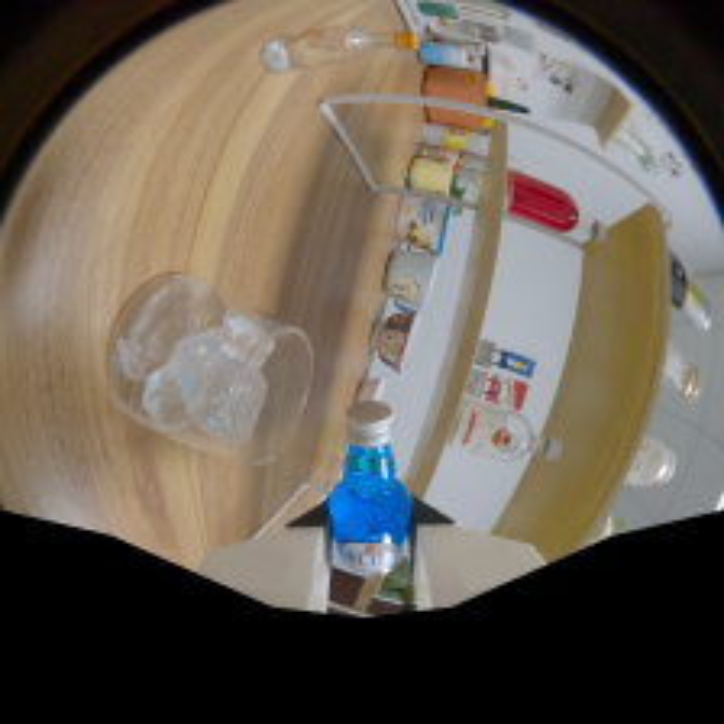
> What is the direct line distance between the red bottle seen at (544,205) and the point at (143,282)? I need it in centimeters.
25.5 cm
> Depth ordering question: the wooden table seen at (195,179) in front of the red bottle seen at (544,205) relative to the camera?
yes
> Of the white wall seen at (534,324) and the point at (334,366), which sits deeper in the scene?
the white wall seen at (534,324)
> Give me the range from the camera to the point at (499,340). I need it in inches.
72.5 in
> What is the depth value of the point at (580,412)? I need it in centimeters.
24.0 cm
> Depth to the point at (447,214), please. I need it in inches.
19.0 in
